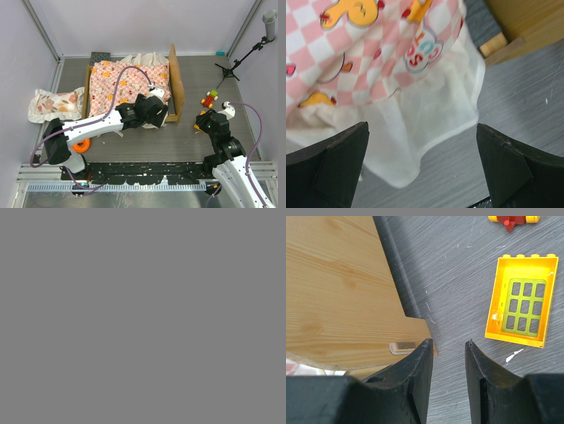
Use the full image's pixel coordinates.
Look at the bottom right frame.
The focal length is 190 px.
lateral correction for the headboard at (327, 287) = Left.
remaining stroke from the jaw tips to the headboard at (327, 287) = 0.063 meters.
